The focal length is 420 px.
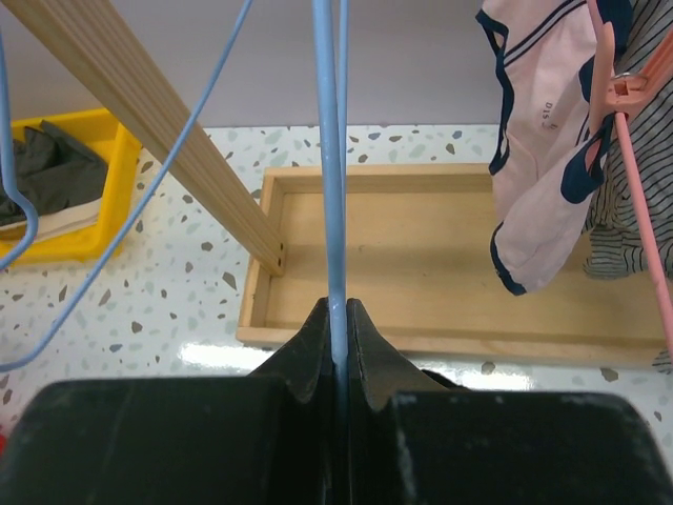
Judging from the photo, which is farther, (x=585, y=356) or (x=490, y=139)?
(x=490, y=139)

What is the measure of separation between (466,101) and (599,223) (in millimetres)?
262

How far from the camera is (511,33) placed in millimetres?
295

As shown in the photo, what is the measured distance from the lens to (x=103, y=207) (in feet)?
1.91

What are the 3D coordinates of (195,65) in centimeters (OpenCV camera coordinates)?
(-20.5, -26.5, 56.2)

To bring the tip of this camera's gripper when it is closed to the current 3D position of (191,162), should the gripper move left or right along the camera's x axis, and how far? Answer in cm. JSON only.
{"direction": "left", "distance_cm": 12.0}

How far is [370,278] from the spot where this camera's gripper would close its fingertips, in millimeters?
392

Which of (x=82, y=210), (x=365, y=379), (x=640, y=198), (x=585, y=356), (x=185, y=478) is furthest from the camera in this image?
(x=82, y=210)

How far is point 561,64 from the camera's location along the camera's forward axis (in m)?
0.27

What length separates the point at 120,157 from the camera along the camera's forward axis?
0.62 meters

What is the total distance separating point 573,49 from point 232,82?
1.508ft

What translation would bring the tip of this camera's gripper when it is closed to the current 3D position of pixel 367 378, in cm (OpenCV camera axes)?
(0.6, 0.6, -6.8)

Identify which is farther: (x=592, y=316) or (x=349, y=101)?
(x=349, y=101)

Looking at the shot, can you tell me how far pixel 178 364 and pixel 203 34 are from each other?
0.42 meters

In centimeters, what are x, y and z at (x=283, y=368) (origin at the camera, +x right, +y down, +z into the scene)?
(-1.3, 2.3, 8.6)

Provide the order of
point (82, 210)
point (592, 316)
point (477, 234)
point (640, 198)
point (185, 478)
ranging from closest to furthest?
1. point (185, 478)
2. point (640, 198)
3. point (592, 316)
4. point (477, 234)
5. point (82, 210)

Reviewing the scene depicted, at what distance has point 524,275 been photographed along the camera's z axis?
0.806 feet

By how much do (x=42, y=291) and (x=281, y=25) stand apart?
521 mm

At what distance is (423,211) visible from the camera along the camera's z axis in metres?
0.56

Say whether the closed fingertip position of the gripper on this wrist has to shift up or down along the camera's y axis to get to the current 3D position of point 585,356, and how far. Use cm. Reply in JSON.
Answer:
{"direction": "down", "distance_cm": 8.3}

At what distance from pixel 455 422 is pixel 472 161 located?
0.59m

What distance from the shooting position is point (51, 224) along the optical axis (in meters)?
0.65

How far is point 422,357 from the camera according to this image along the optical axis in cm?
49.8

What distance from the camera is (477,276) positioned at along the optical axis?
0.52 meters

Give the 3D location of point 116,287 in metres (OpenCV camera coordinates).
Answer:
(-0.335, 0.042, 0.601)

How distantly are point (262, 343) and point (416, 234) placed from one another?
24.7cm
